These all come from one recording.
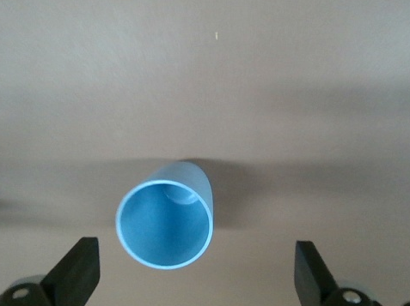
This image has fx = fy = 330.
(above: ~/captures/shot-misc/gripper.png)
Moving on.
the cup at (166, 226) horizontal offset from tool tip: left 0.043 metres
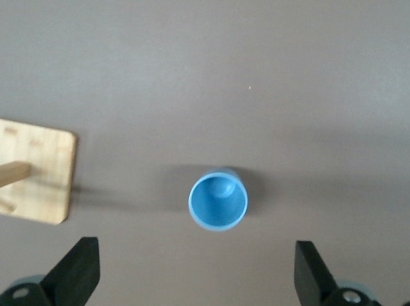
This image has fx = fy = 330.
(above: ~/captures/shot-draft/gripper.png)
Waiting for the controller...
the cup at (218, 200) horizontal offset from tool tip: right 0.010 metres
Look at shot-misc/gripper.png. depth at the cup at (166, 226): 0.338 metres
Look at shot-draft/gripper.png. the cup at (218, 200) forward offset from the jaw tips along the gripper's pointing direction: 0.379 metres
